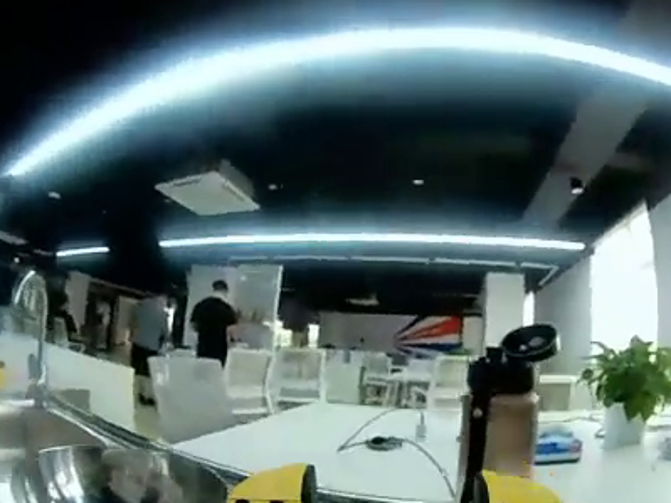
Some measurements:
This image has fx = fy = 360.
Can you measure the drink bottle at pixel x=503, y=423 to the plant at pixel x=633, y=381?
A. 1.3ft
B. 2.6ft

B

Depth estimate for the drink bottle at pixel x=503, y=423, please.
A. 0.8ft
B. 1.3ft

A

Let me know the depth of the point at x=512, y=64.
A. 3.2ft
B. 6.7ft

B

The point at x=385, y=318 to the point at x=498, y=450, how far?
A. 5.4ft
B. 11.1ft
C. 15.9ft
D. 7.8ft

C

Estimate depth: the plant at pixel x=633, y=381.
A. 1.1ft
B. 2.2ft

B

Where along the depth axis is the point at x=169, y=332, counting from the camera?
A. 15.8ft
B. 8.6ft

A

